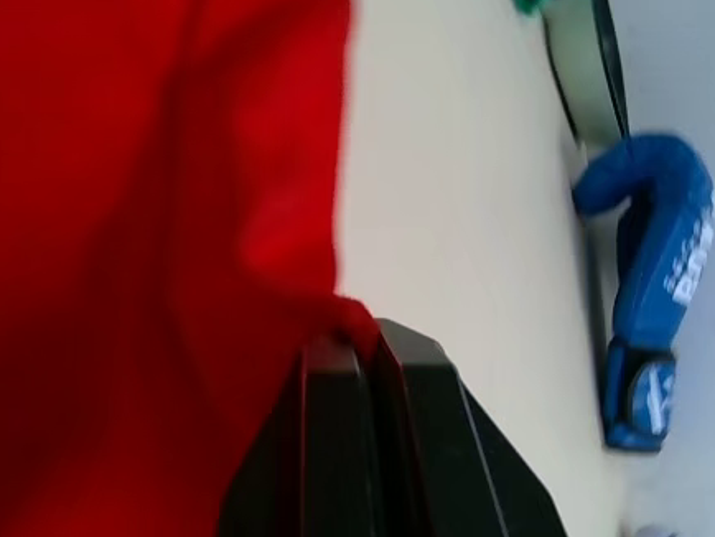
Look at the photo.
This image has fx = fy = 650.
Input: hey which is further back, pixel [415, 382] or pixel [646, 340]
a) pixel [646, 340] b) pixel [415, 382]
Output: a) pixel [646, 340]
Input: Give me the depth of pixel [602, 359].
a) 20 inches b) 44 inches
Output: a) 20 inches
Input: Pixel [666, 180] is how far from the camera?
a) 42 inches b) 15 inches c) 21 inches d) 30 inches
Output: c) 21 inches
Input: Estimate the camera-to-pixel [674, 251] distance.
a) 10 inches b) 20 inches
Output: b) 20 inches
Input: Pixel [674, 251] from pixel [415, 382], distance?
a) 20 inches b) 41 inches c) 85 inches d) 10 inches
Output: a) 20 inches
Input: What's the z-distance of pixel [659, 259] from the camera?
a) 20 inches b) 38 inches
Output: a) 20 inches
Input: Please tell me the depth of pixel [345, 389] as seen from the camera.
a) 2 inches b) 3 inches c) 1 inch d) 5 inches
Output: b) 3 inches
